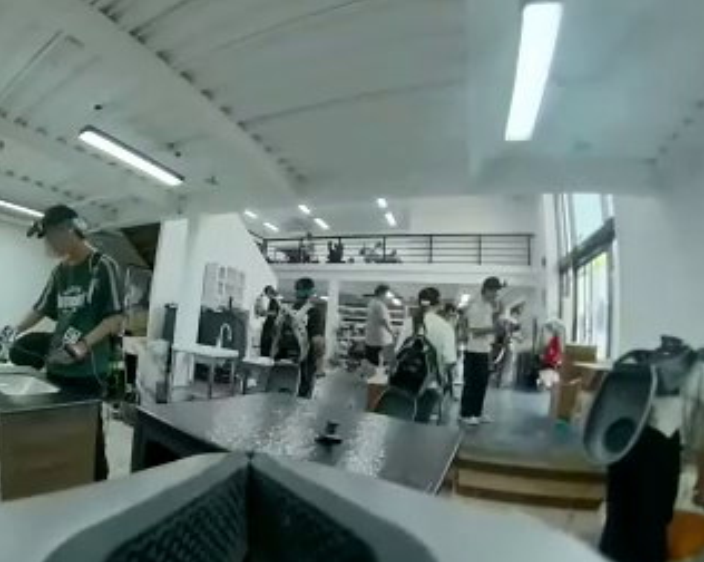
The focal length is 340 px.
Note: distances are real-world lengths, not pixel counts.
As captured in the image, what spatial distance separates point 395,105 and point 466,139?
0.733 metres

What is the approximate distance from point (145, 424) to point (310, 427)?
221 mm

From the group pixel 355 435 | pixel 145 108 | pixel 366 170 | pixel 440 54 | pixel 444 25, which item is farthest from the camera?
pixel 366 170

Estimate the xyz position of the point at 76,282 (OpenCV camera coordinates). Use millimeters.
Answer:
(-1319, -8, 1276)

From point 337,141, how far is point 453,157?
1.052 meters

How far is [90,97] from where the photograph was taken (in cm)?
192.5

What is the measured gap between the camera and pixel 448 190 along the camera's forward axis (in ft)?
10.760

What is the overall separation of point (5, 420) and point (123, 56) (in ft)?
6.748

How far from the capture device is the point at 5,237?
10.816 ft

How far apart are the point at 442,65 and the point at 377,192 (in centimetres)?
162.0

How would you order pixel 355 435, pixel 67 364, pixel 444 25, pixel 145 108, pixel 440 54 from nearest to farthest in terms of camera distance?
pixel 355 435
pixel 67 364
pixel 444 25
pixel 440 54
pixel 145 108

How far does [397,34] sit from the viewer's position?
5.696 ft

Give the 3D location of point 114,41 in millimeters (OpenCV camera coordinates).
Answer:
(-1254, -1436, 1389)

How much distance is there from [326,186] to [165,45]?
2220 millimetres

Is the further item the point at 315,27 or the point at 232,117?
the point at 232,117

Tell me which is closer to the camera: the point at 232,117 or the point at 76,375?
the point at 76,375

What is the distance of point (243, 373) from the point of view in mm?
3407

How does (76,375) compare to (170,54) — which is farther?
(170,54)

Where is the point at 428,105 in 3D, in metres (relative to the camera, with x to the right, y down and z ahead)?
(0.598, -1.251, 2.381)

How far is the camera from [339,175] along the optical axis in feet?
11.531

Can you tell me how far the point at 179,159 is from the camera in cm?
306.7

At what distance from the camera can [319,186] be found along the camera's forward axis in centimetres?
367.0

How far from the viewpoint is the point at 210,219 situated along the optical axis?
13.681 feet
